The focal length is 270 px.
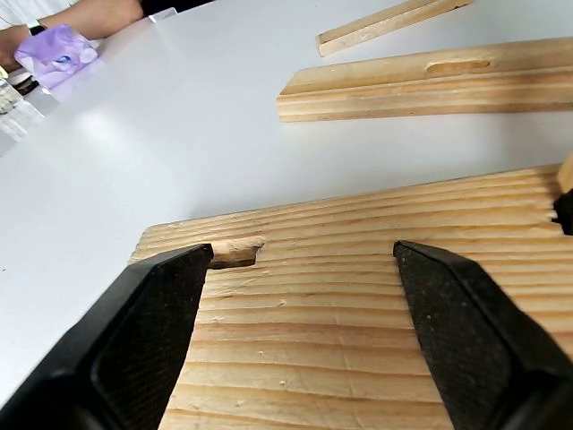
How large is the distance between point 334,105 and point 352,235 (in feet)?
0.360

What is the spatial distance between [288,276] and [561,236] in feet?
0.318

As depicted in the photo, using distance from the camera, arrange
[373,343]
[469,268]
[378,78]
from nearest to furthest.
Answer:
[469,268]
[373,343]
[378,78]

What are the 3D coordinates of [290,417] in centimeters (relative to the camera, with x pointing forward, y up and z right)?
(8.4, -5.7, -0.1)

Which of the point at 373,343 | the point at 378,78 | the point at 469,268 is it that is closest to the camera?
the point at 469,268

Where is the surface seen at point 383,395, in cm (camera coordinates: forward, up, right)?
(8.1, -4.8, 2.6)

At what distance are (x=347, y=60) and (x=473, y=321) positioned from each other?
0.234 m

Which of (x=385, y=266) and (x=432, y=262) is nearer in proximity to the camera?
(x=432, y=262)

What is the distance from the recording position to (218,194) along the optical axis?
0.175 metres

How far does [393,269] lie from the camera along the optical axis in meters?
0.101

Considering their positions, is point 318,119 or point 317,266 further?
point 318,119

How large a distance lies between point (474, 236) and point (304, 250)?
6.4 cm

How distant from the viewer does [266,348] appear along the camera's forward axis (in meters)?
0.097

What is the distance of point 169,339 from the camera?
70mm

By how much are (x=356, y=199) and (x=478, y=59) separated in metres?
0.120

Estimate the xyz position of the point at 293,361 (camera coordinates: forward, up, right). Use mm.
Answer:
(93, -44, -1)

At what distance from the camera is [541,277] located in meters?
0.087

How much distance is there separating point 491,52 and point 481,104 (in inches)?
1.39

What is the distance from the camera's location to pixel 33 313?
16.1cm

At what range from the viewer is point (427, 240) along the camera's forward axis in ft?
0.338

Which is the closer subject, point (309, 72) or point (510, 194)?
point (510, 194)

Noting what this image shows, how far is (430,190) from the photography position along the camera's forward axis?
0.114 metres

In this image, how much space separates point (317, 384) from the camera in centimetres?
8.7
